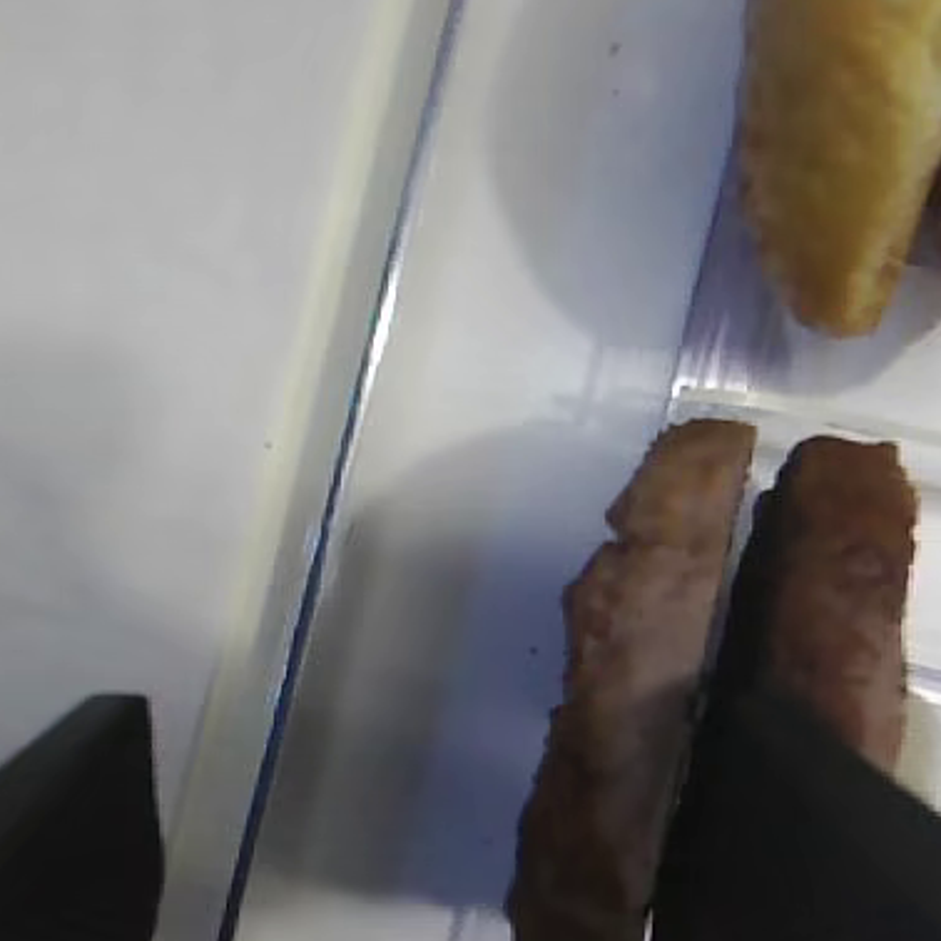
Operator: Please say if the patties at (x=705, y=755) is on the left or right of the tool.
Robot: right
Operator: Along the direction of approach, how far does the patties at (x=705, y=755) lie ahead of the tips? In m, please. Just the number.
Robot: 0.010
